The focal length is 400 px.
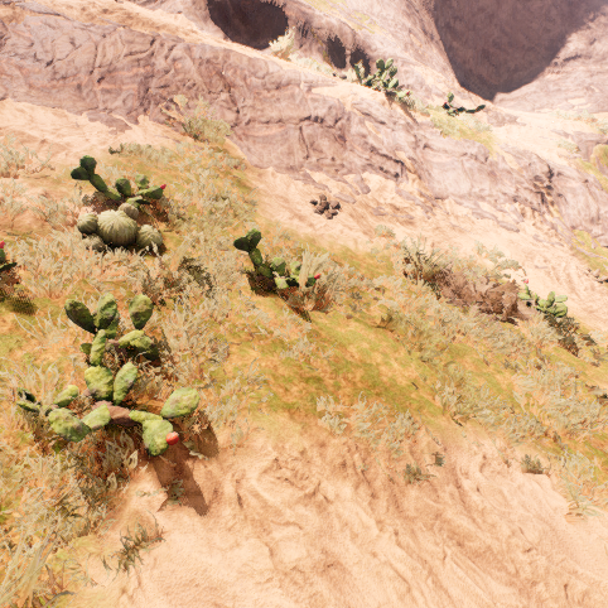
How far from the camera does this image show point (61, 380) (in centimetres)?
198

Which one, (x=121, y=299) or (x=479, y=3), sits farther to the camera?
(x=479, y=3)

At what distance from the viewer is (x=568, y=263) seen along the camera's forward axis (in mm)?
6923

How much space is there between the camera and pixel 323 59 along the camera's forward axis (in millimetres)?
8649

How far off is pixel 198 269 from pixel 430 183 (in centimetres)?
475

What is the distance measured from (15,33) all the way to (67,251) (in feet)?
15.4

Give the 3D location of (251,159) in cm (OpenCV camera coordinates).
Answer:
(-75, -201, 564)

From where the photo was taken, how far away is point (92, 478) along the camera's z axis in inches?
60.5

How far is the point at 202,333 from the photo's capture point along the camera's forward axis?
2.63 meters

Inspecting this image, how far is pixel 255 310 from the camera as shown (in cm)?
318

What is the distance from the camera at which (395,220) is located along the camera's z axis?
230 inches

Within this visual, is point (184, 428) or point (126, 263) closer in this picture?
point (184, 428)

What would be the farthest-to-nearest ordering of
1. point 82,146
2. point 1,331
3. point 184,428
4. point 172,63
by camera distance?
1. point 172,63
2. point 82,146
3. point 1,331
4. point 184,428

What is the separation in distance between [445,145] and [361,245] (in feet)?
11.3

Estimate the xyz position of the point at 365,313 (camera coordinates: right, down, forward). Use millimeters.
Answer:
(549, 94, 3810)

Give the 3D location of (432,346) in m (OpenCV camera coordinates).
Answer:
(1.06, 0.36, 3.49)

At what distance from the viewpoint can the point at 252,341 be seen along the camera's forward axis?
2853 millimetres

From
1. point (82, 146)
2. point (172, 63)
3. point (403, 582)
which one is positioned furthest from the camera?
point (172, 63)

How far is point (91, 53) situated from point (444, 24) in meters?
11.1

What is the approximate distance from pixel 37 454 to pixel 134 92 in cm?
569

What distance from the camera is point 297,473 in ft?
6.61

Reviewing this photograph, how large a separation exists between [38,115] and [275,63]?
3.63 metres
